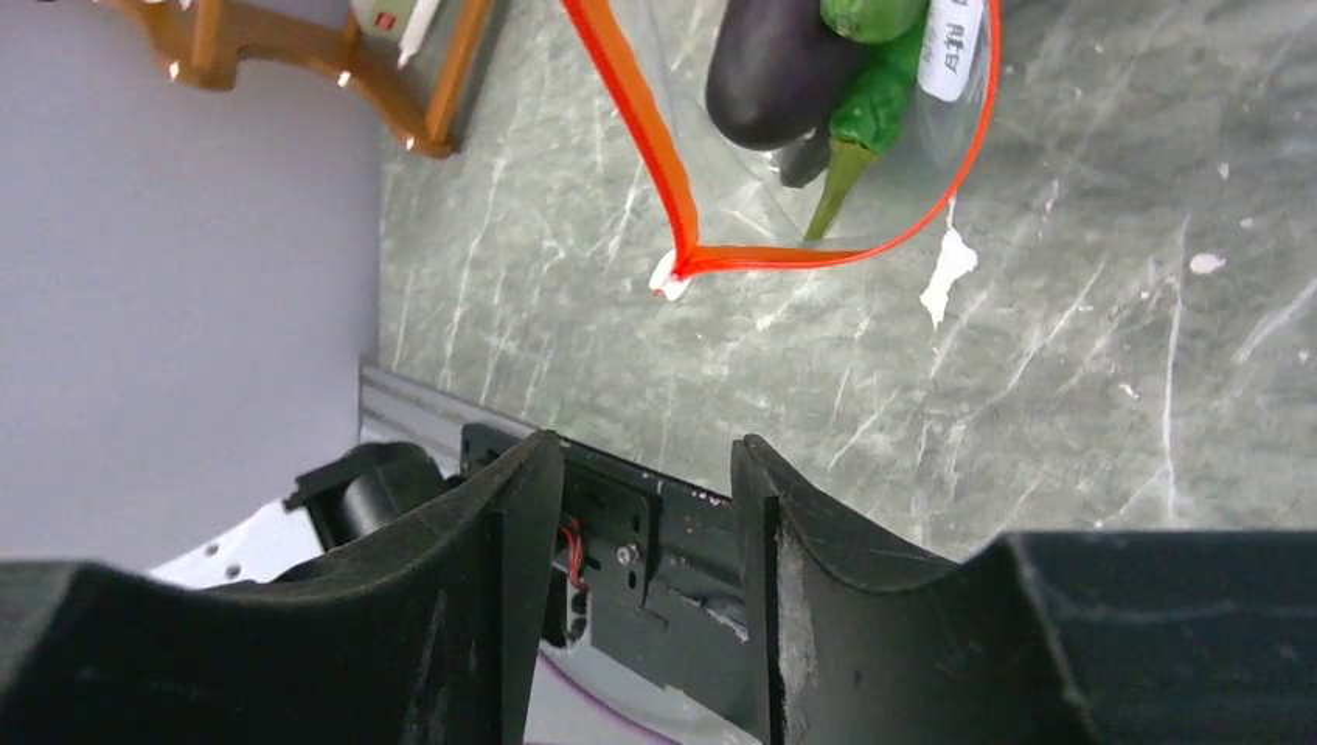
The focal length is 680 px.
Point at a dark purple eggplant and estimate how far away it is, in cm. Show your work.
Location: (783, 65)
Opposite edges: (708, 75), (854, 75)
Size in pixels = 854 - 708 = 146 px
Actual size ~ 5.0 cm
Distance = focal length * actual size / size in pixels = 680 * 5.0 / 146 = 23.3 cm
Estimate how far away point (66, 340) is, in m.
0.469
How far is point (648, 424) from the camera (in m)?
0.390
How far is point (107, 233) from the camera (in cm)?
47.6
